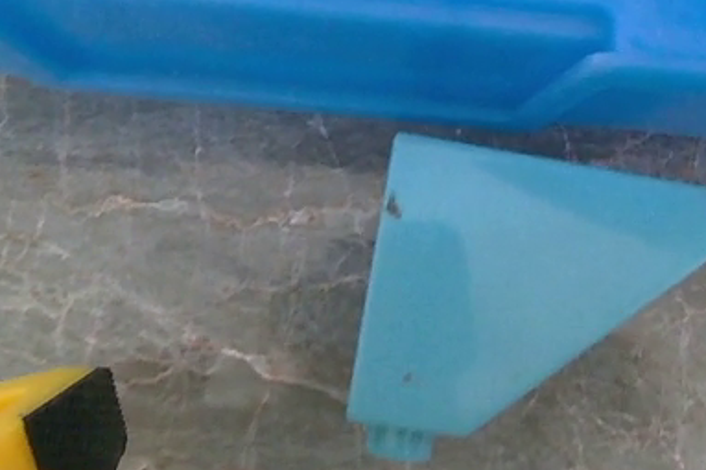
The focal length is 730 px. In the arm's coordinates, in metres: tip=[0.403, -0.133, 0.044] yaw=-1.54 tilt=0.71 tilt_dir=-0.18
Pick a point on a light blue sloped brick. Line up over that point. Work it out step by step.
Light blue sloped brick: at (517, 292)
Going straight down, the gripper lands at: (461, 406)
Offset right in the picture ≈ 0.007 m
Offset up in the picture ≈ 0.015 m
Picture right, in the arm's axes = (cos(yaw), sin(yaw)) = (cos(-1.54), sin(-1.54)) = (0.031, -1.000)
Picture up, in the arm's axes = (-sin(yaw), cos(yaw)) = (1.000, 0.031)
Move = offset right * picture right + offset up * picture up = 0.007 * (0.031, -1.000) + 0.015 * (1.000, 0.031) = (0.015, -0.007) m
New position = tip + move = (0.403, -0.133) + (0.015, -0.007) = (0.418, -0.140) m
Distance to move = sqrt(0.015^2 + (-0.007)^2) = 0.017 m
Lined up already (within 0.02 m)? 0.017 < 0.02, so yes
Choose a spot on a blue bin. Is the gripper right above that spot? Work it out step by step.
Blue bin: at (242, 8)
Going straight down, the gripper lands at: (461, 406)
Offset right in the picture ≈ -0.028 m
Offset up in the picture ≈ 0.045 m
Picture right, in the arm's axes = (cos(yaw), sin(yaw)) = (cos(-1.54), sin(-1.54)) = (0.031, -1.000)
Picture up, in the arm's axes = (-sin(yaw), cos(yaw)) = (1.000, 0.031)
Move = offset right * picture right + offset up * picture up = -0.028 * (0.031, -1.000) + 0.045 * (1.000, 0.031) = (0.044, 0.029) m
New position = tip + move = (0.403, -0.133) + (0.044, 0.029) = (0.447, -0.104) m
Distance to move = sqrt(0.044^2 + 0.029^2) = 0.053 m
Lined up (within 0.02 m)? 0.053 >= 0.02, so no
